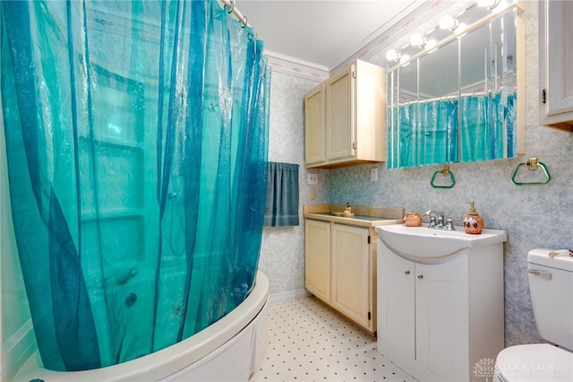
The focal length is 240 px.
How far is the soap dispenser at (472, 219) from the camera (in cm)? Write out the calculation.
Endpoints: (473, 201), (472, 234)
Real span ≈ 19.3 cm
Span in the image = √((473 − 472)² + (234 − 201)²) = 33 px
Depth = focal length × real span ÷ span in the image = 240 × 19.3 ÷ 33 = 140.4 cm
